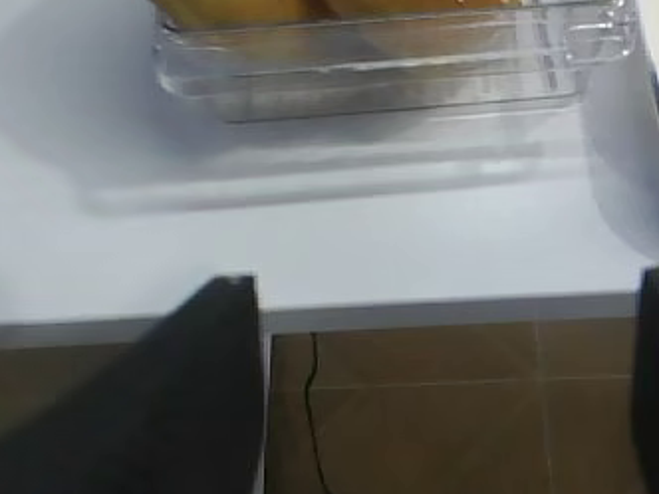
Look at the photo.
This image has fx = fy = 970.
Work out how far pixel (527, 310) is from the camera's viewpoint.
1) 62 centimetres
2) 135 centimetres
3) 28 centimetres
4) 13 centimetres
3)

Along the viewing direction, how far away is pixel (477, 362)?
1) 162 centimetres
2) 110 centimetres
2)

Pixel (70, 419) — depth?
1) 19 centimetres
2) 9 centimetres
3) 41 centimetres
2)

How far into the scene is pixel (181, 28), counting from the camera?
1) 28 centimetres
2) 44 centimetres
1)

Kindly provide the distance between pixel (72, 340) and pixel (314, 165).
1) 4 centimetres
2) 9 centimetres
2)

What's the depth to pixel (314, 165)?
1) 21 centimetres
2) 45 centimetres
3) 31 centimetres
3)

Tell me how far into the scene pixel (72, 340) sits, measured from the camera.
1) 3 centimetres
2) 30 centimetres
3) 7 centimetres
4) 14 centimetres
2)

Distance between pixel (82, 316) and pixel (477, 362) please
1) 85 centimetres
2) 162 centimetres
1)

